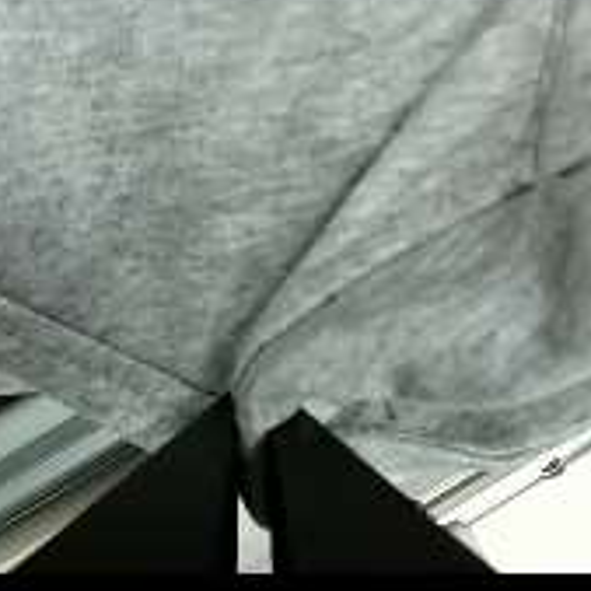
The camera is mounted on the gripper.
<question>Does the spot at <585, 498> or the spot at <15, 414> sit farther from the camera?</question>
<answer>The spot at <585, 498>.</answer>
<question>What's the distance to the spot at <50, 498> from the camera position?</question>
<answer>0.272 m.</answer>
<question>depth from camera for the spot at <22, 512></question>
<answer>0.272 m.</answer>
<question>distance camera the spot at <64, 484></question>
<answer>0.274 m.</answer>
